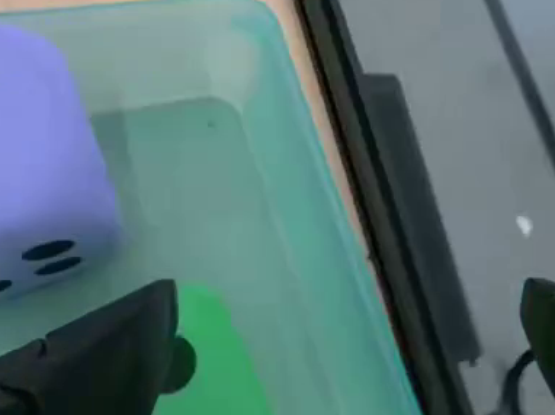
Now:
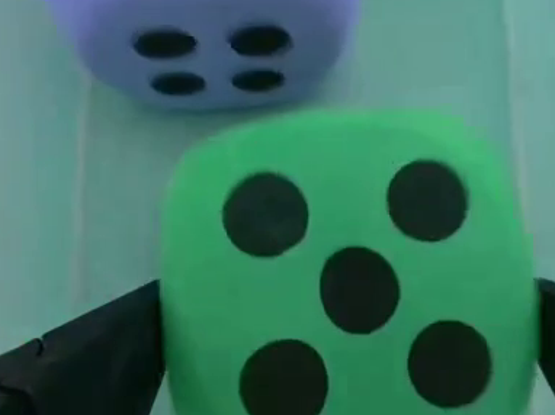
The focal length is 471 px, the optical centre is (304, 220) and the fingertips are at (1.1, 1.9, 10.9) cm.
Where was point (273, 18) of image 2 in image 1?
[56, 237]
